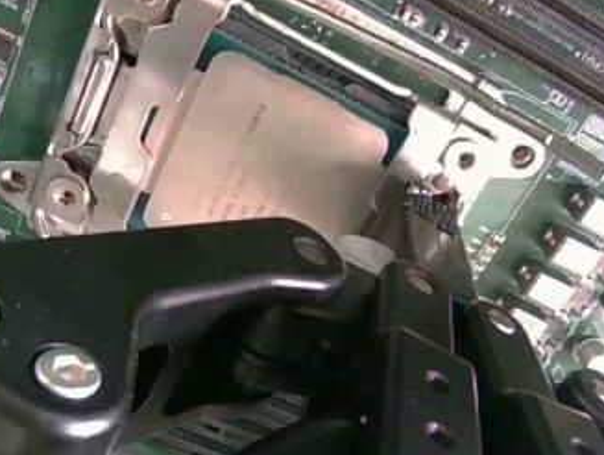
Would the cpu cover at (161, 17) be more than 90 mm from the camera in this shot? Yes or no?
yes
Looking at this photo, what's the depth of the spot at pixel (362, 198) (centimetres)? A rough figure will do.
approximately 16 cm
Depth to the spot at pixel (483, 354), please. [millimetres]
approximately 115 mm
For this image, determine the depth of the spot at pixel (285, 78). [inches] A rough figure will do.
approximately 6 in
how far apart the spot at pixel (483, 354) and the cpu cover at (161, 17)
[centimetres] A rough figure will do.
approximately 9 cm
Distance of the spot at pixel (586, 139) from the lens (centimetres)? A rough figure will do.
approximately 15 cm
